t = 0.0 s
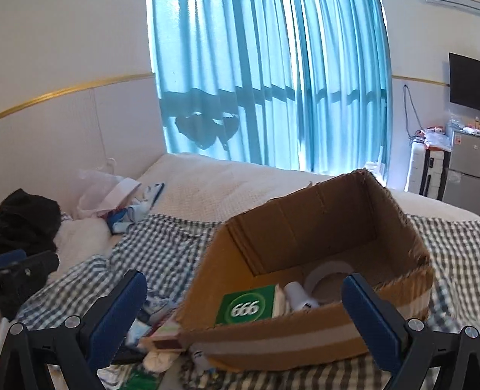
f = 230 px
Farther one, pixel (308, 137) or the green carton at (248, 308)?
That would be pixel (308, 137).
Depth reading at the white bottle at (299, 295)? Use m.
It's 0.32 m away.
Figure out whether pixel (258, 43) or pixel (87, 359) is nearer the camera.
Pixel (87, 359) sits closer.
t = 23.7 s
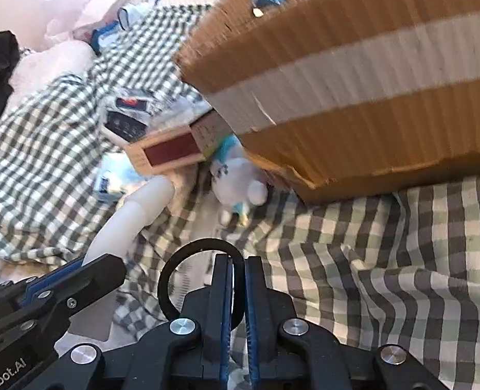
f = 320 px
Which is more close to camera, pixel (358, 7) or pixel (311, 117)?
I'd say pixel (358, 7).
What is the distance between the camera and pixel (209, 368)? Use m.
About 0.07 m.
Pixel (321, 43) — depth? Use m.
Pixel (321, 43) sits about 0.12 m away.
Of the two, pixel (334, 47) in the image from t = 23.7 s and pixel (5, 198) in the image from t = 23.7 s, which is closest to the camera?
It's pixel (334, 47) in the image from t = 23.7 s.
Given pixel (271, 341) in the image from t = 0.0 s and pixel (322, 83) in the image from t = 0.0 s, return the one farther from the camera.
Farther: pixel (322, 83) in the image from t = 0.0 s
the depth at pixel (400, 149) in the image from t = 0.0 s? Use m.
It's 1.71 m away.
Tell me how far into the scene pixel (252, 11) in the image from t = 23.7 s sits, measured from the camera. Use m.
Somewhere near 0.22 m.
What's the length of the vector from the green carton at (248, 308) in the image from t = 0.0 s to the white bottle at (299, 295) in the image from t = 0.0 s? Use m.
0.08 m
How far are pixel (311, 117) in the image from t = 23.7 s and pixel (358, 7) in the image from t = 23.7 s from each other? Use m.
Approximately 0.06 m.
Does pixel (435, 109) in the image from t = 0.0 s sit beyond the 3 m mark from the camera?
no
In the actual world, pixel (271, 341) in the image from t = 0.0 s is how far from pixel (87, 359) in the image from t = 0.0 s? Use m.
That's roughly 0.19 m.
